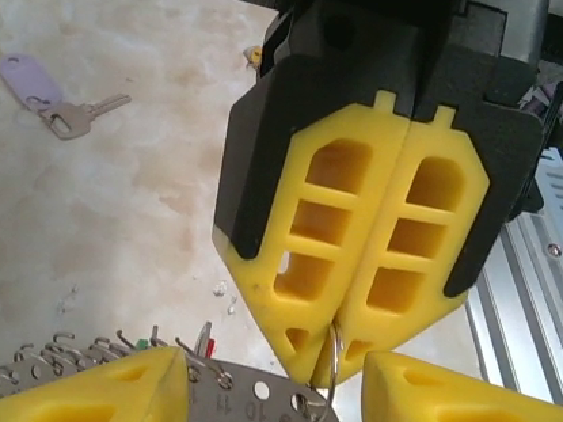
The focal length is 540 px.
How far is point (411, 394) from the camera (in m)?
0.074
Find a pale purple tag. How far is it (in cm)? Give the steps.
Pixel: (34, 88)
Opposite edges: (13, 93), (45, 69)
Span in the image = √((45 - 13)² + (93 - 69)²) = 40 px
Physical span ≈ 2.5 cm
Depth = focal length · physical span / span in the image = 540 · 2.5 / 40 = 33.8 cm
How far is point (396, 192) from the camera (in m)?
0.098
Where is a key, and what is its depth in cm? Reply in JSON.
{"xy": [68, 121], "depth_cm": 30.5}
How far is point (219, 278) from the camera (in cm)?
27.3
